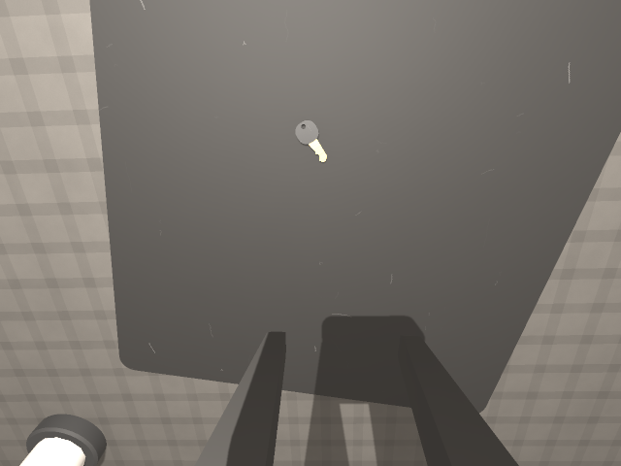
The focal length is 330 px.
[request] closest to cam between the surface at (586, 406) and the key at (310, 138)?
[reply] The key at (310, 138).
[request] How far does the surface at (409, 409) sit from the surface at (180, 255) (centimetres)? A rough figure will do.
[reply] 33 cm.
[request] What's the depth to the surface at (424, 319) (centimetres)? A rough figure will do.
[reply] 35 cm.
